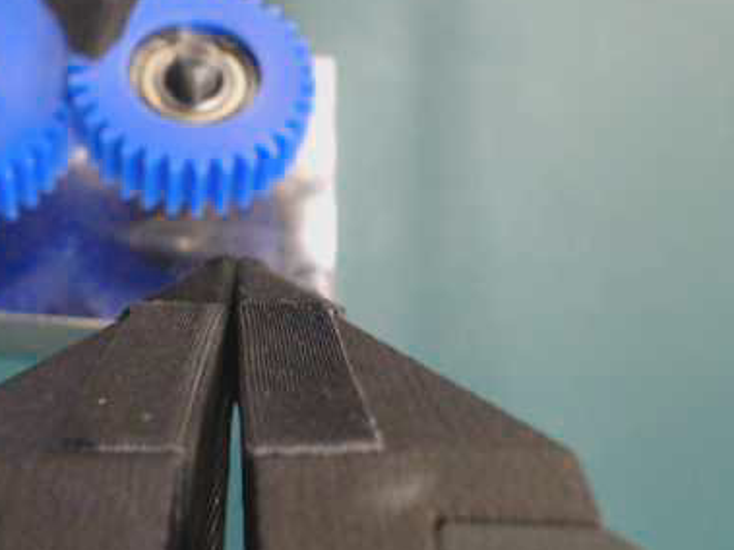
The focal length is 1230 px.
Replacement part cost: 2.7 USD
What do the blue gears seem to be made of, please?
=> They seem to be made of plastic.
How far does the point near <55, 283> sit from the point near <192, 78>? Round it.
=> Estimated: 0.07 metres.
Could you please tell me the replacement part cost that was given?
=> 2.7 USD
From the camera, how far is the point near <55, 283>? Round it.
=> Maybe 0.32 metres.
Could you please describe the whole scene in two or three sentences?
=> Two dark gripper jaws reach in from the bottom of the view, with their tips nearly meeting. Beyond them, toward the upper left, are blue toothed gears above a shiny, reflective surface. The rest of the background is a plain, blurry grey-green.
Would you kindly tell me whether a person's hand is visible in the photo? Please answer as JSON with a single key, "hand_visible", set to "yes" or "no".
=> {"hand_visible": "no"}
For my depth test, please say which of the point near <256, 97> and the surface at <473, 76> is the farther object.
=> The more distant is the surface at <473, 76>.
